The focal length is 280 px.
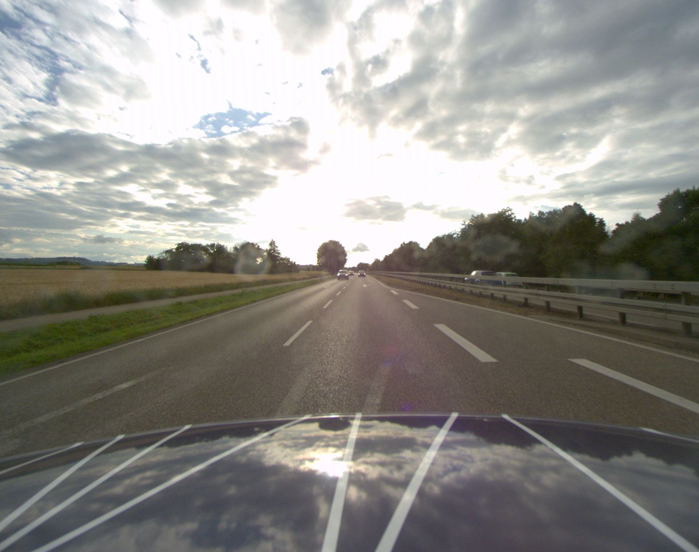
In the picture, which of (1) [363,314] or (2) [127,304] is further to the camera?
(2) [127,304]

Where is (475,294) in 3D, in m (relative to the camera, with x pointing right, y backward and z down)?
(7.60, -16.77, 1.07)

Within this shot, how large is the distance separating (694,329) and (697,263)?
35.6m

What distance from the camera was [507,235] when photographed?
36.0 m

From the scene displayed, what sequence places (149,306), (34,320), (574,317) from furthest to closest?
(149,306) > (34,320) > (574,317)

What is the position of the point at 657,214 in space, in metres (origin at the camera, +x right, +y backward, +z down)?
(34.93, -30.71, -6.97)

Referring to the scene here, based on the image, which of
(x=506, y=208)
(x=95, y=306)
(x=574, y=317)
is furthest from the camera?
(x=506, y=208)

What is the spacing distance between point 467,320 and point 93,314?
56.7ft

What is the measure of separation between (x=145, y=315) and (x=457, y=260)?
51.2 meters

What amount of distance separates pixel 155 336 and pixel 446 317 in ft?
28.4

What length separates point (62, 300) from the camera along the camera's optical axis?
47.5 ft

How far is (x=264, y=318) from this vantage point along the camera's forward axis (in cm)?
1030

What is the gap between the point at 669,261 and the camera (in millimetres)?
27471

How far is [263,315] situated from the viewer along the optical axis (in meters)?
10.9

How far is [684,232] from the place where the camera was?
27.8 metres

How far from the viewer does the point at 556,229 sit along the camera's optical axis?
48421 millimetres

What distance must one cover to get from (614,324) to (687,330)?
3.59 m

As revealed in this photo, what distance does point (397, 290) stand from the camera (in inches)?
804

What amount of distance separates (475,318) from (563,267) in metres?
23.5

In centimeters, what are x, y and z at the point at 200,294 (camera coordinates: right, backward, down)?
(-1319, -2590, 160)

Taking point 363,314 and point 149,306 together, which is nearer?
point 363,314

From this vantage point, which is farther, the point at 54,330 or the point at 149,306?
the point at 149,306

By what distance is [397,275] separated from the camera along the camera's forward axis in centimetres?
4643
